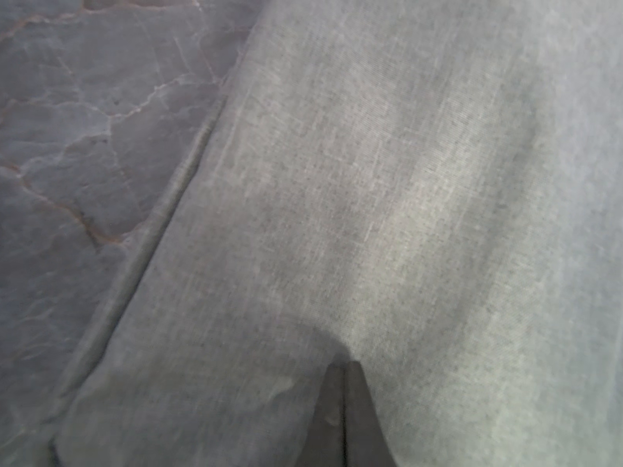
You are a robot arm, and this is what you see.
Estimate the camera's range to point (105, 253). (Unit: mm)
The camera is 103 millimeters from point (105, 253).
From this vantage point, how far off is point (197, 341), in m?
About 0.095 meters from the camera.
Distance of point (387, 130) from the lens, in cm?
Roughly 8.7 centimeters from the viewpoint.
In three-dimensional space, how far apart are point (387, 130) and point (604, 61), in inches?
Looks like 3.3 inches.
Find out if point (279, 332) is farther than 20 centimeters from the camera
no
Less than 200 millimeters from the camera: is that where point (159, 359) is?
yes
